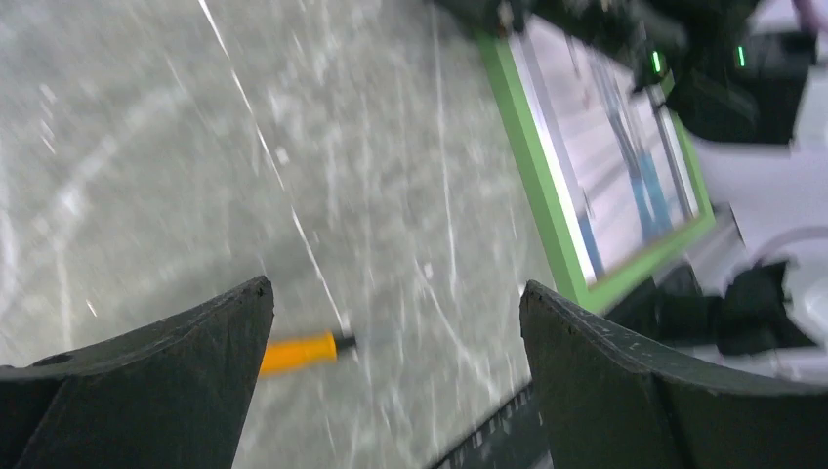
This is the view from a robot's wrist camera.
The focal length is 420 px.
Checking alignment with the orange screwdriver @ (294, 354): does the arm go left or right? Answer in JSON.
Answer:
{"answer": "left"}
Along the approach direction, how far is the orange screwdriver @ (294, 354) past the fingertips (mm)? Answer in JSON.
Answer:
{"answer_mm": 27}
